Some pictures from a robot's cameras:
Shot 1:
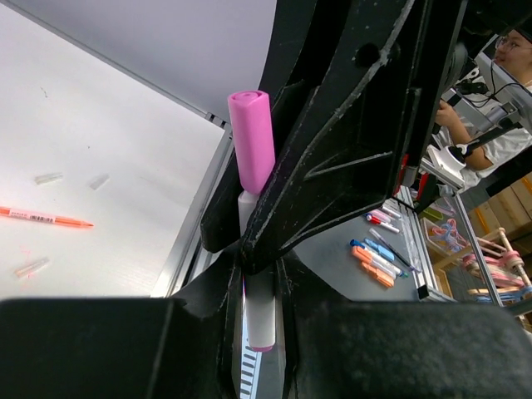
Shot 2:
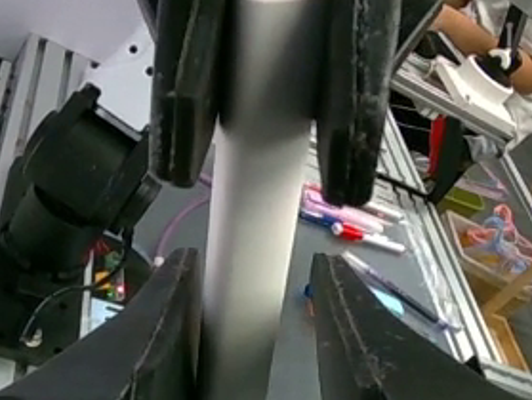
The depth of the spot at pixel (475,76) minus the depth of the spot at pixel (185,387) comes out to 52 inches.
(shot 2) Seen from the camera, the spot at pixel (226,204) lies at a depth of 4 inches.
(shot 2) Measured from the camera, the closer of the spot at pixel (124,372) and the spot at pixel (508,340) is the spot at pixel (124,372).
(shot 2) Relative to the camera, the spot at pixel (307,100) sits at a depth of 3 inches.
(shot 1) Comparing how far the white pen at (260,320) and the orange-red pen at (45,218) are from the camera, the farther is the orange-red pen.
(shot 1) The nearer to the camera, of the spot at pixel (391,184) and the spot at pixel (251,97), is the spot at pixel (251,97).
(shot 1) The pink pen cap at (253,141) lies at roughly 4 inches from the camera.
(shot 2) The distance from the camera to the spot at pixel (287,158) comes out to 4 inches.
